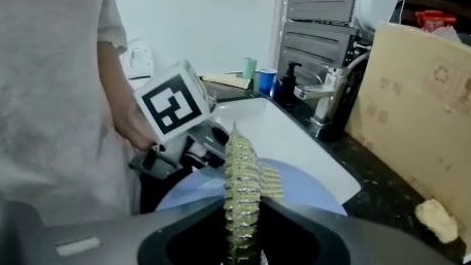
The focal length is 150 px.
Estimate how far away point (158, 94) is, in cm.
14.8
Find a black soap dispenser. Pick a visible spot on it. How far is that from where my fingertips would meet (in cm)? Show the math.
Where the fingertips would meet: at (240, 192), depth ≈ 10.7 cm
Black soap dispenser: at (284, 96), depth ≈ 50.9 cm
Forward = object depth - fingertip depth = 50.9 - 10.7 = 40.2 cm
Right of the fingertips ≈ 12.3 cm
Down from the fingertips ≈ -13.0 cm
Straight-line distance = √(forward² + right² + down²) = √(40.2² + 12.3² + (-13.0)²) = 44.0 cm
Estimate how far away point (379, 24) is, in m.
0.249
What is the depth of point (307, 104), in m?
0.535
